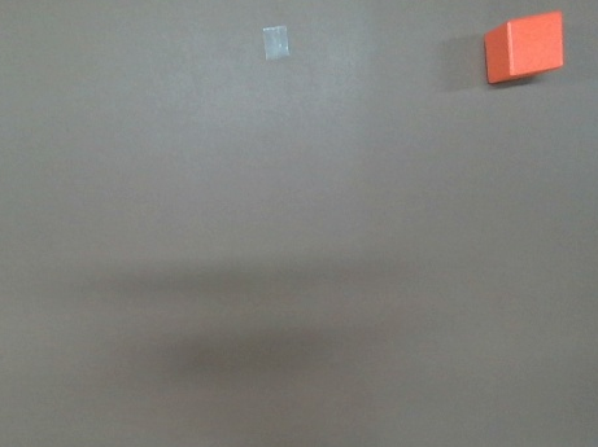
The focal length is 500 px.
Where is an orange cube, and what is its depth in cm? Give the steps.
Pixel: (523, 48)
Edge pixels: (519, 18), (530, 74)
Span in pixels = sqrt((530 - 519)^2 + (74 - 18)^2) = 57 px
True span ≈ 5.2 cm
Distance = focal length * true span / span in pixels = 500 * 5.2 / 57 = 45.6 cm
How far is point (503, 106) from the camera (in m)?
0.52
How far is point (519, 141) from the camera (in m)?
0.53
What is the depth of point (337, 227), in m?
0.55
